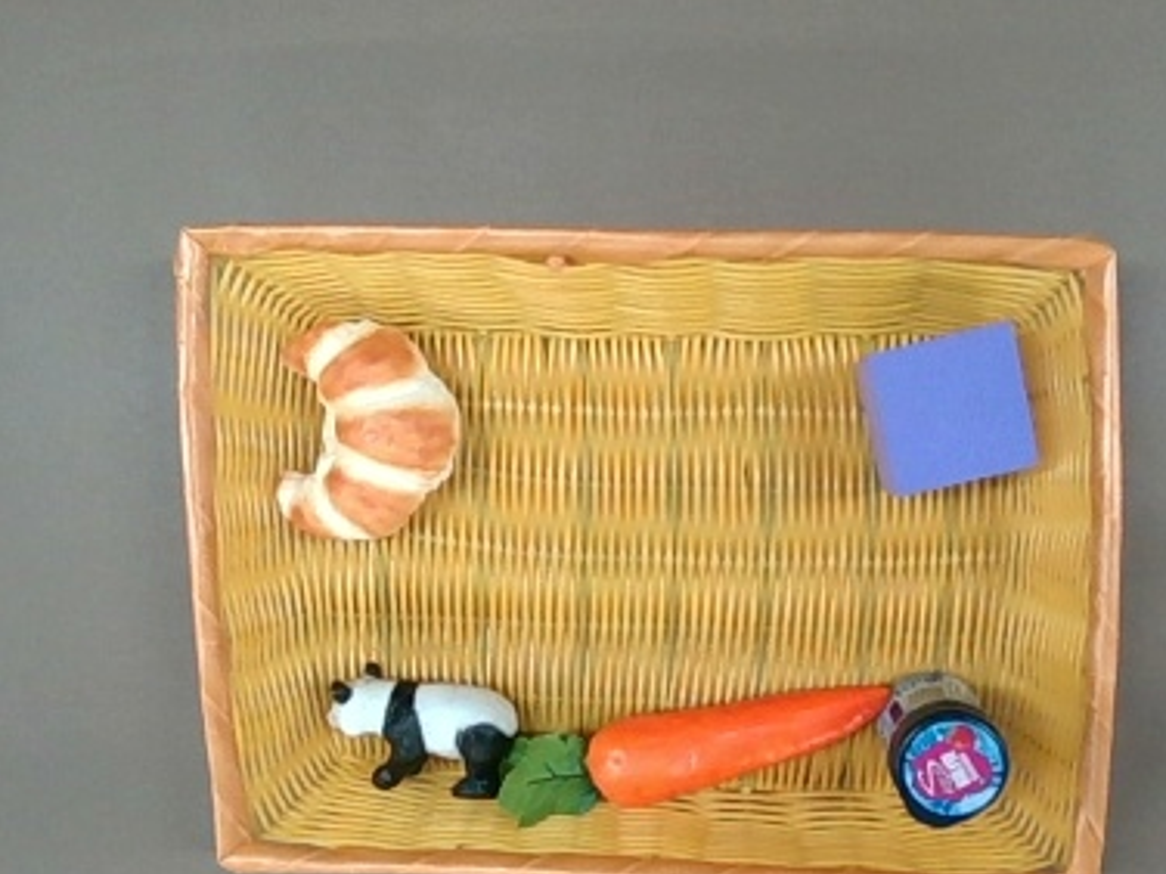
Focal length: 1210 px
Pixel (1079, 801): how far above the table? About 6.4 cm.
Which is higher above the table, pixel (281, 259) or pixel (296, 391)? Pixel (281, 259).
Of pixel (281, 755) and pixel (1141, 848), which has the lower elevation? Pixel (1141, 848).
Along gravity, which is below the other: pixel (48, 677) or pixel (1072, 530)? Pixel (48, 677).
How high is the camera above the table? About 57.3 cm.
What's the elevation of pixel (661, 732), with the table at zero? About 2.8 cm.
